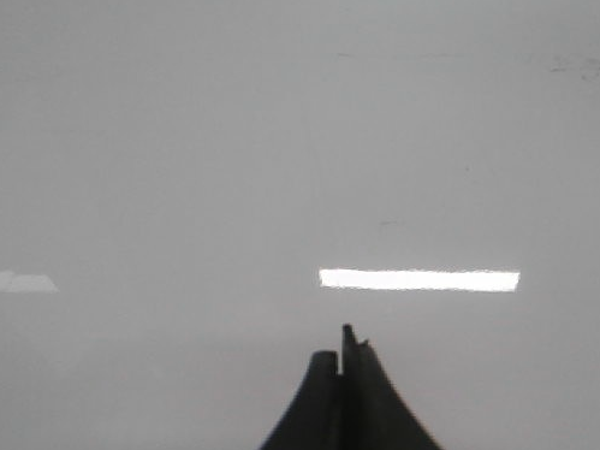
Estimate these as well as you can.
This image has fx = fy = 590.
What distance lies between the bare whiteboard @ x=136, y=172 and the tips of the gripper in inches? Return JSON. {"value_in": 10.4}
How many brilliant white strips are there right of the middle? One
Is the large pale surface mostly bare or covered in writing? Mostly bare
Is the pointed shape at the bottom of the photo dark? Yes, it is dark.
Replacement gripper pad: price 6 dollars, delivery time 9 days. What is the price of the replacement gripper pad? The replacement gripper pad costs 6 dollars.
